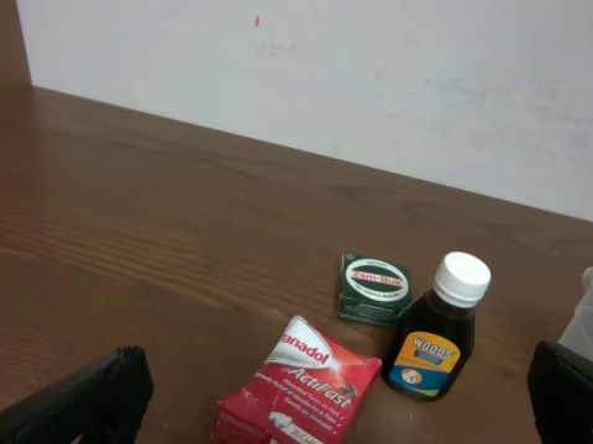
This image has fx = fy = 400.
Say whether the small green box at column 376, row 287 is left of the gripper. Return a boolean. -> false
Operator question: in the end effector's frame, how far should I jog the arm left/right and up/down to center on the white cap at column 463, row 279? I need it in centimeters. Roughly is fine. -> right 8 cm, then down 6 cm
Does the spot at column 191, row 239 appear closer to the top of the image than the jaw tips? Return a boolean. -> true
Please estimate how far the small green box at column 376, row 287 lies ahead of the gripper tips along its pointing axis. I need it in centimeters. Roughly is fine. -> roughly 21 cm
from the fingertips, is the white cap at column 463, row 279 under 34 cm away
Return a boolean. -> true
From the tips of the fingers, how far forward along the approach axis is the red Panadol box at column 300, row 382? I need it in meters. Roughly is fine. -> roughly 0.10 m
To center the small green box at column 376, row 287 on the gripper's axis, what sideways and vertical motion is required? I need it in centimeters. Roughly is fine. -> right 4 cm, then down 13 cm
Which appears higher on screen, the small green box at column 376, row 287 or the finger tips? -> the small green box at column 376, row 287
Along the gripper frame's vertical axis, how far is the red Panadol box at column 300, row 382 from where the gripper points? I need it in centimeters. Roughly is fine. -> down 12 cm
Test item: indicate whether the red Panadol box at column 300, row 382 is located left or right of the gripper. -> left
